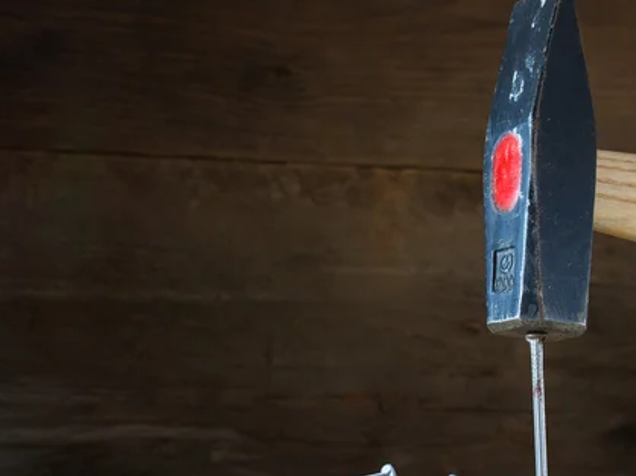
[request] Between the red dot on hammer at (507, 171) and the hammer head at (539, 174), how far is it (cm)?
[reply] 1.3 cm
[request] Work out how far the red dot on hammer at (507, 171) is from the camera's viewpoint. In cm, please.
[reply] 57.0 cm
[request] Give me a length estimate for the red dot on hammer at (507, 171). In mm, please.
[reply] 24 mm
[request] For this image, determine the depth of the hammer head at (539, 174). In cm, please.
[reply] 56.1 cm
